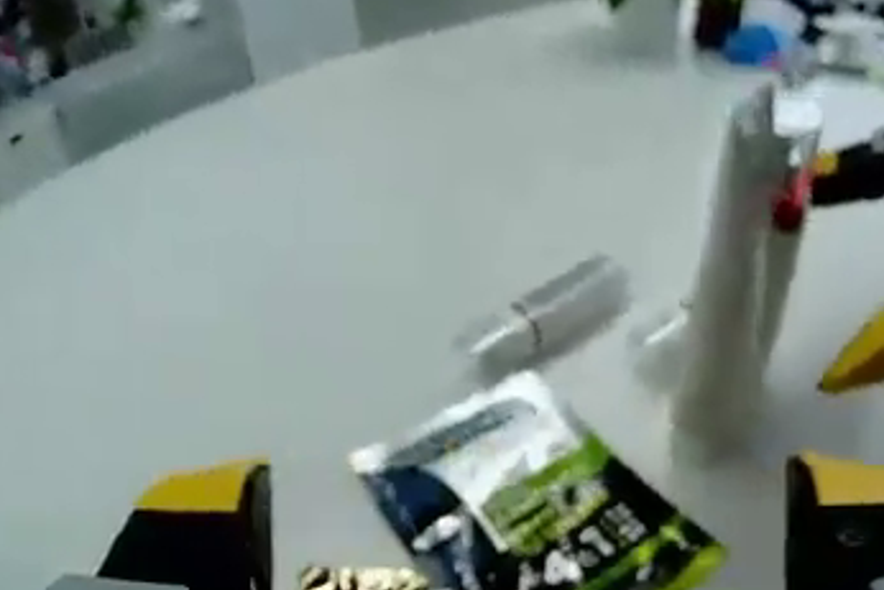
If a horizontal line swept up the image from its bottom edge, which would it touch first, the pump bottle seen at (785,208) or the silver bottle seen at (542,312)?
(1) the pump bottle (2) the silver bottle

2

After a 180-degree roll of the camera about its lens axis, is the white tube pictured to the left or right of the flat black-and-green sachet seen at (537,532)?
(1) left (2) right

1

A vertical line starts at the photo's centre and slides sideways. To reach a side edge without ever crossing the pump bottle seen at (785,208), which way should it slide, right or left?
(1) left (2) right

1

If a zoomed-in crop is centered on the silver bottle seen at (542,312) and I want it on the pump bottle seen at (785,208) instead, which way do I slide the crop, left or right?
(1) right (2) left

1

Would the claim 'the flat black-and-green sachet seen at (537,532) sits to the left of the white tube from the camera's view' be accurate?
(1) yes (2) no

1

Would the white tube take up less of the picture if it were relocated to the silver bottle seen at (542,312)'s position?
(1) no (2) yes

2

